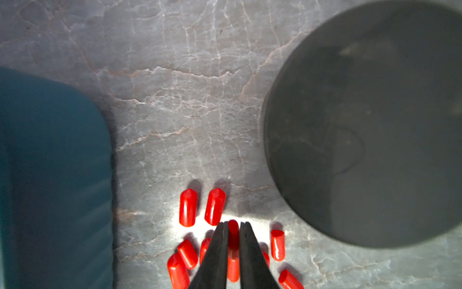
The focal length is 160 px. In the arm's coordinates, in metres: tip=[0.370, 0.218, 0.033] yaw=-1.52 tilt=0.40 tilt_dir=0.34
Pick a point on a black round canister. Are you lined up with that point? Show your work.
Black round canister: at (362, 125)
Where the gripper would land: (234, 227)
Error right in the image ≈ 0.041 m
Error up in the image ≈ 0.059 m
Image right, in the arm's axes = (cos(yaw), sin(yaw)) = (cos(-1.52), sin(-1.52)) = (0.051, -0.999)
Image up, in the arm's axes = (-sin(yaw), cos(yaw)) = (0.999, 0.051)
Move = error right · image right + error up · image up = 0.041 · (0.051, -0.999) + 0.059 · (0.999, 0.051) = (0.061, -0.038) m
New position = tip + move = (0.370, 0.218) + (0.061, -0.038) = (0.431, 0.180) m
Length of the move = √(0.061² + (-0.038)²) = 0.072 m
Lined up (within 0.02 m)? 0.072 ≥ 0.02, so no
